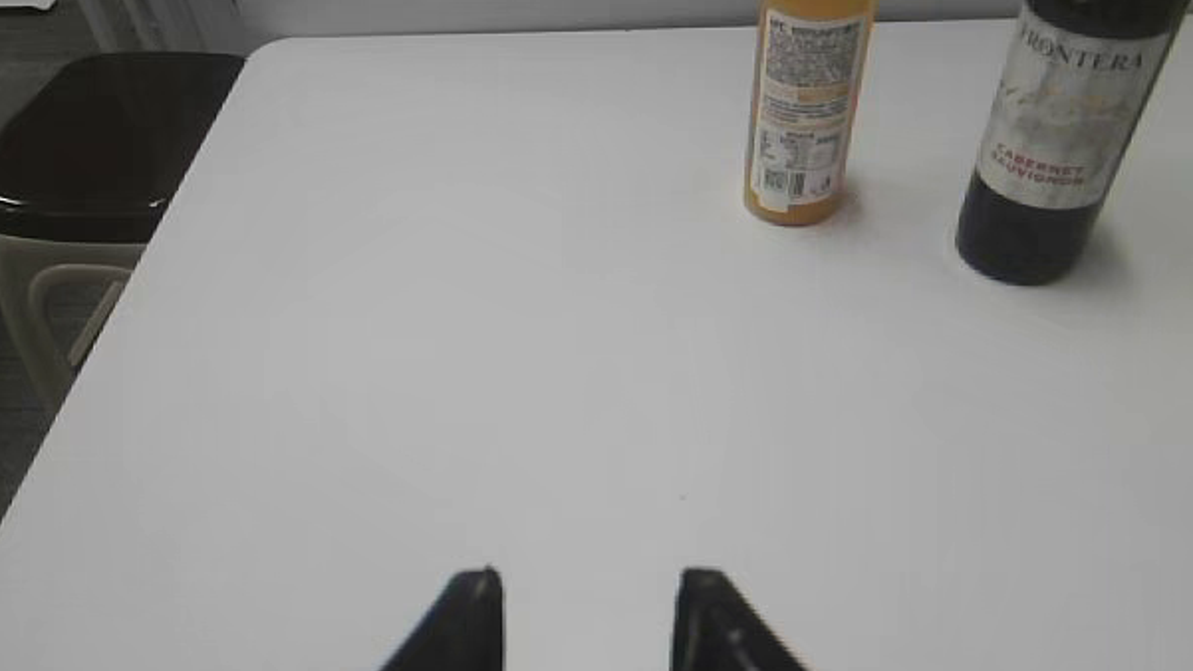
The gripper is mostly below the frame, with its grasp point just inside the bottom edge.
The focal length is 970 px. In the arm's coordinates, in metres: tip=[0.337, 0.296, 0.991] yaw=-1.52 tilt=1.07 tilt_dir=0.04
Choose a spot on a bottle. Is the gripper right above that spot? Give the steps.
Bottle: pixel (1106, 0)
Going straight down, the gripper lands: below the image
Gap right in the image ≈ 0.186 m
Gap up in the image ≈ 0.274 m
Image right, in the arm's axes = (cos(yaw), sin(yaw)) = (cos(-1.52), sin(-1.52)) = (0.051, -0.999)
Image up, in the arm's axes = (-sin(yaw), cos(yaw)) = (0.999, 0.051)
Move = gap right × image right + gap up × image up = 0.186 × (0.051, -0.999) + 0.274 × (0.999, 0.051) = (0.283, -0.172) m
Target = tip + move = (0.337, 0.296) + (0.283, -0.172) = (0.620, 0.124) m
Length of the move = √(0.283² + (-0.172)²) = 0.331 m
Lined up (within 0.02 m)? 0.331 ≥ 0.02, so no
